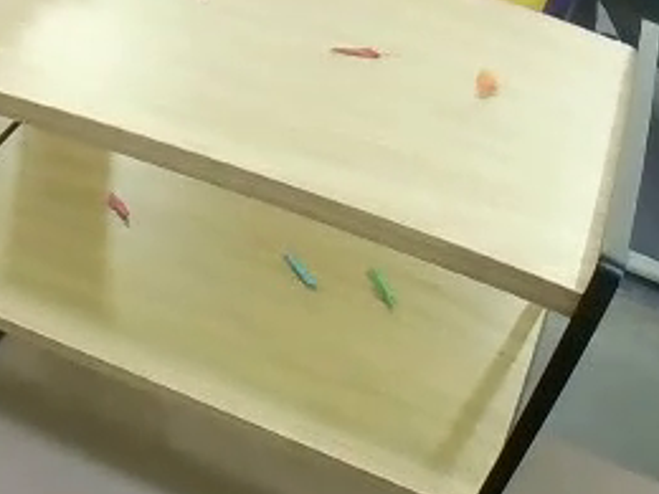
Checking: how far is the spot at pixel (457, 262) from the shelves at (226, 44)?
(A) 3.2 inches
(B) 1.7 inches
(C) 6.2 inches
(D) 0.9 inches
(C) 6.2 inches
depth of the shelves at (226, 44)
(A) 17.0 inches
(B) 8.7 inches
(A) 17.0 inches
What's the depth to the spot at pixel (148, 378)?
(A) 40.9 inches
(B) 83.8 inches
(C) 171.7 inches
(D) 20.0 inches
(D) 20.0 inches
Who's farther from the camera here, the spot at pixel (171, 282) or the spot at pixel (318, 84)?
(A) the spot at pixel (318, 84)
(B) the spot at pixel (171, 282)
(B) the spot at pixel (171, 282)
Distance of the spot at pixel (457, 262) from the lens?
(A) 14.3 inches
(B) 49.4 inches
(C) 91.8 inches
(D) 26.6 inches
(A) 14.3 inches
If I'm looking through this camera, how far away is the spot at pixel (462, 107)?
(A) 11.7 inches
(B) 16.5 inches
(B) 16.5 inches
